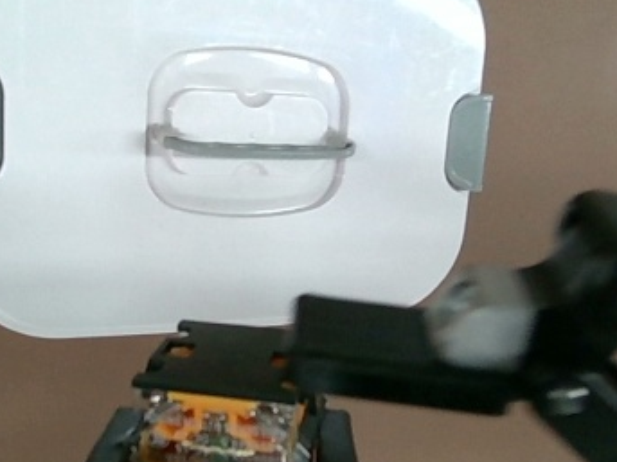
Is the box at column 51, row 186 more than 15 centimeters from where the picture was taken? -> yes
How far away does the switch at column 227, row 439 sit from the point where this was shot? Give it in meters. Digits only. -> 0.127
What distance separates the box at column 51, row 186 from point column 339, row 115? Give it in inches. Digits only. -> 6.7
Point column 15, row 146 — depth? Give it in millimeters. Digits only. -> 347
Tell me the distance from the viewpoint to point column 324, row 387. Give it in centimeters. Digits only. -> 13.4
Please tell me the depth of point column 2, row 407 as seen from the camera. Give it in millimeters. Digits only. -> 527
